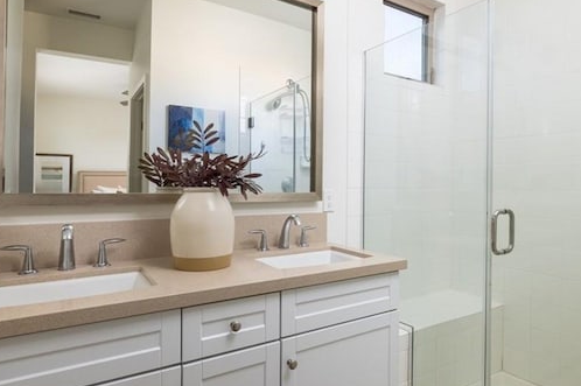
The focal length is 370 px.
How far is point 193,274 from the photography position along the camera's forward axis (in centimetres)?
128

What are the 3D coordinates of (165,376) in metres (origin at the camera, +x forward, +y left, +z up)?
(1.05, 0.34, -0.50)

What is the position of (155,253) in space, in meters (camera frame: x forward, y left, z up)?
(1.54, 0.53, -0.24)

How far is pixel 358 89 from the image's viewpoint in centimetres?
211

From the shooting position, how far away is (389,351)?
1.50 metres

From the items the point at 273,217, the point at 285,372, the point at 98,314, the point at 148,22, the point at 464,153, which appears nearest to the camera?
the point at 98,314

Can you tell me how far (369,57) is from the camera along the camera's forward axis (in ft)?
7.01

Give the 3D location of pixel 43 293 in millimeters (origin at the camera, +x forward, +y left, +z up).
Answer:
(1250, 776, -317)

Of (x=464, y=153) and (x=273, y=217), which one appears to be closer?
(x=273, y=217)

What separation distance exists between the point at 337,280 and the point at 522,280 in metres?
1.37

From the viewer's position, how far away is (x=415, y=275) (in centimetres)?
229

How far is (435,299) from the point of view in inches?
88.2

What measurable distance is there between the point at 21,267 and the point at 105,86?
0.69 metres

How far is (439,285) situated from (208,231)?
1617 millimetres

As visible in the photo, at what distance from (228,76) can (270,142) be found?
356 millimetres

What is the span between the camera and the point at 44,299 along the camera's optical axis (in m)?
1.24

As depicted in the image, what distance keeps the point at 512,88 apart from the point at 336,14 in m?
1.07

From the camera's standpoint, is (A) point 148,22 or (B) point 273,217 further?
(B) point 273,217

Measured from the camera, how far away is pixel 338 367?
4.47 feet

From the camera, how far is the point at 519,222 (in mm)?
2006

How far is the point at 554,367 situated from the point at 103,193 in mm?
2348

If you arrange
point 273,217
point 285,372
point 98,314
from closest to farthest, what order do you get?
point 98,314 < point 285,372 < point 273,217

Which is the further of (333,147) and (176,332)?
(333,147)
